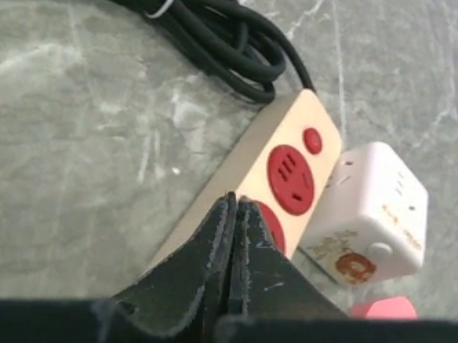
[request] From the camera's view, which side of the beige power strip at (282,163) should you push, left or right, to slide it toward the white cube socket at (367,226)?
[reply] Left
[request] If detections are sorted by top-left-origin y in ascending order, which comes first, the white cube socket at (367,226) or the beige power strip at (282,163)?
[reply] The beige power strip
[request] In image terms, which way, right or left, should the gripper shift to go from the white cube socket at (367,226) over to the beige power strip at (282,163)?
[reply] Left
